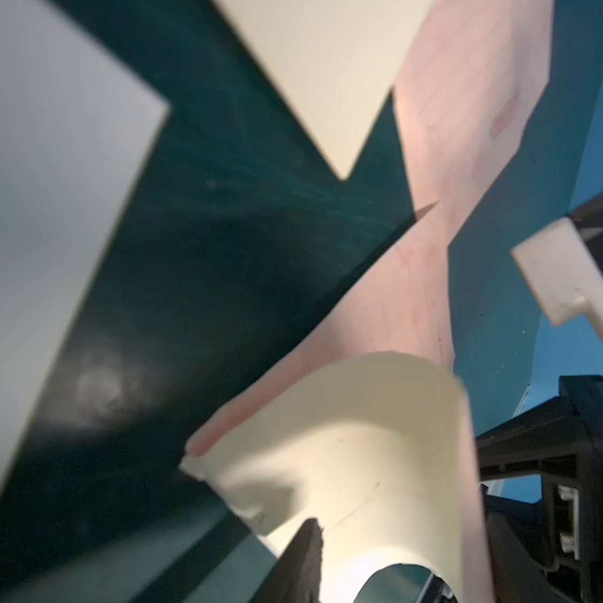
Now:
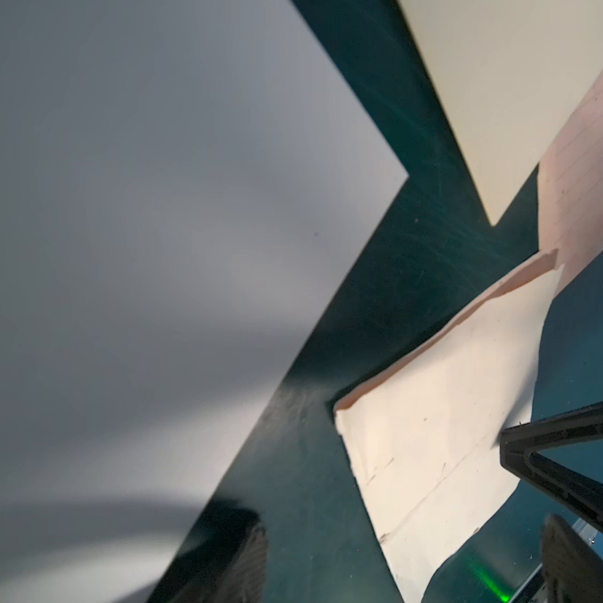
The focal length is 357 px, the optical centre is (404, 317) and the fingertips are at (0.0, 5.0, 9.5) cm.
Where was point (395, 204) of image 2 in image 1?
[161, 163]
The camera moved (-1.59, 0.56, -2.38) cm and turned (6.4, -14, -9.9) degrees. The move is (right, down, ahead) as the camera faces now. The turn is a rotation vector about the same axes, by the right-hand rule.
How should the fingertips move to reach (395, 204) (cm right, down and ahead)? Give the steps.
Match in image 1: (161, 163)
Lens distortion: small
With the camera's turn undone = (161, 163) rotated by (-6.4, 14, 9.9) degrees = (300, 196)
Parallax in x = 300 − 395 = -95 px
Pixels from centre = 300 − 404 = -104 px
Depth = (focal length × move right − pixels from centre × move ahead) ÷ parallax = (357 × (-1.59) − (-104) × (-2.38)) ÷ (-95) = (-567.63 − 247.52) ÷ (-95) = -815.15 ÷ (-95) = 8.6 cm
Right of the camera ≈ -0.2 cm
Down from the camera ≈ -2.5 cm
From the fingertips = (right, down, depth) − fingertips = (-0.2, -2.5, 8.6) − (0.0, 5.0, 9.5) = (-0.2, -7.5, -0.9) cm
Between the fingers? no
